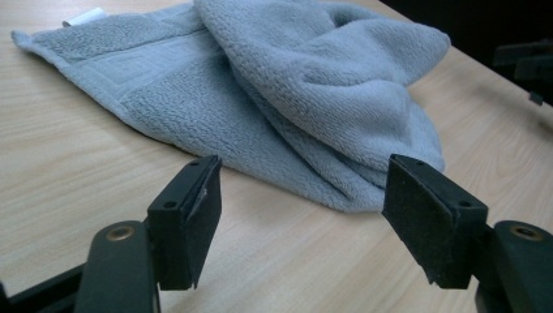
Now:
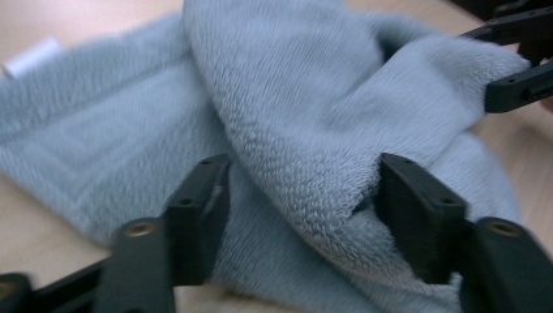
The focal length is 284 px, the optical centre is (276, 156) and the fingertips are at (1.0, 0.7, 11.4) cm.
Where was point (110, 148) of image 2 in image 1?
[140, 74]
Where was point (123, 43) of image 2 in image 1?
[147, 19]
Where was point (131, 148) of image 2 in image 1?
[154, 75]
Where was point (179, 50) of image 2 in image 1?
[188, 27]
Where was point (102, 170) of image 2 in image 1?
[136, 84]
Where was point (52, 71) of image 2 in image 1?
[100, 27]
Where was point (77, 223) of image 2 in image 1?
[119, 111]
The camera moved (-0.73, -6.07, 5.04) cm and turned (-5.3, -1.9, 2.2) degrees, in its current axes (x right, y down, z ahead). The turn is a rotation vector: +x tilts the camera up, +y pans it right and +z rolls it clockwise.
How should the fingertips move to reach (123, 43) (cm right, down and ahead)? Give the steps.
Match in image 1: (147, 19)
Lens distortion: small
Corrected for the turn = (147, 19) rotated by (5.3, 1.9, -2.2) degrees = (146, -7)
Disparity in y = -7 - 43 = -50 px
Pixels from centre = -7 - 156 = -163 px
Depth = (focal length * move down - pixels from centre * move ahead) / disparity = (284 * (-6.07) - (-163) * 5.04) / (-50) = (-1723.88 - (-821.52)) / (-50) = -902.36 / (-50) = 18.0 cm
Right of the camera = (x - centre x) * depth / focal length = (123 - 276) * 18.0 / 284 = -9.7 cm
Down from the camera = (y - centre y) * depth / focal length = (43 - 156) * 18.0 / 284 = -7.2 cm
Offset = (right, down, depth) - fingertips = (-9.7, -7.2, 18.0) - (1.0, 0.7, 11.4) = (-10.7, -7.9, 6.6) cm
Is that point where the fingertips would close? no
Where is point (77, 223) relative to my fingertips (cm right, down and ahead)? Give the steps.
Match in image 1: (119, 111)
Lens distortion: small
Corrected for the turn = (119, 111) rotated by (5.3, 1.9, -2.2) degrees = (126, 91)
Disparity in y = 91 - 223 = -132 px
Pixels from centre = 91 - 156 = -65 px
Depth = (focal length * move down - pixels from centre * move ahead) / disparity = (284 * (-6.07) - (-65) * 5.04) / (-132) = (-1723.88 - (-327.6)) / (-132) = -1396.28 / (-132) = 10.6 cm
Right of the camera = (x - centre x) * depth / focal length = (77 - 276) * 10.6 / 284 = -7.4 cm
Down from the camera = (y - centre y) * depth / focal length = (223 - 156) * 10.6 / 284 = 2.5 cm
Offset = (right, down, depth) - fingertips = (-7.4, 2.5, 10.6) - (1.0, 0.7, 11.4) = (-8.4, 1.8, -0.8) cm
Is that point where the fingertips would close? no
